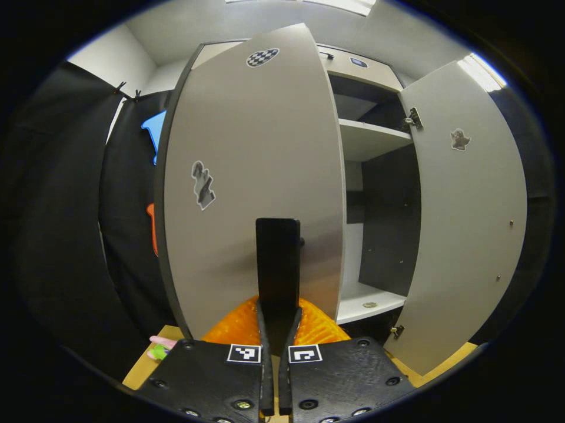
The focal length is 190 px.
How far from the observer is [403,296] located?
34.4 centimetres

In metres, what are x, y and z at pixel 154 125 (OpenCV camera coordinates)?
(-0.549, -0.426, 0.592)

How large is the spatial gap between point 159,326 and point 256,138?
1.05 m

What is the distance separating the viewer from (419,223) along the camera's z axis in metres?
0.32

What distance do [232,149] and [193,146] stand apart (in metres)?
0.05

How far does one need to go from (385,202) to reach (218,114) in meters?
0.46

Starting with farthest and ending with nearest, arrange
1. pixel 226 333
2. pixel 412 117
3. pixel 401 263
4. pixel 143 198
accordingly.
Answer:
pixel 143 198, pixel 401 263, pixel 412 117, pixel 226 333

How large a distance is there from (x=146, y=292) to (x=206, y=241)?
78.7 centimetres

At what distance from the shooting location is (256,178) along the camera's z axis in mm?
177

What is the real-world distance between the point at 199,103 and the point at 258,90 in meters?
0.08

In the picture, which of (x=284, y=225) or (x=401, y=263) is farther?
(x=401, y=263)

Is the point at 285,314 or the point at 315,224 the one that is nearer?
the point at 285,314

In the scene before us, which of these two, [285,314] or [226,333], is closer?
[226,333]

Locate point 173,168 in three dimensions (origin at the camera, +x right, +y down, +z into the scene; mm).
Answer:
(-131, -59, 194)

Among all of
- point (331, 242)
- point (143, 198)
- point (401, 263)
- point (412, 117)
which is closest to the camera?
point (331, 242)

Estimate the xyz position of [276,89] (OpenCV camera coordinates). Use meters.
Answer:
(-0.006, -0.156, 0.169)

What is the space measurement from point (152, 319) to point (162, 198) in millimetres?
905

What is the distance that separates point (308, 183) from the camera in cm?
16.8

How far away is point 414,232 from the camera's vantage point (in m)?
0.34

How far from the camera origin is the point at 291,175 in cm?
17.1

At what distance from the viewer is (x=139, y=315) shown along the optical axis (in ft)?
1.96

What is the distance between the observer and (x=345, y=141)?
377 mm

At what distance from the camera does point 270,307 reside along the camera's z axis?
12.2 centimetres
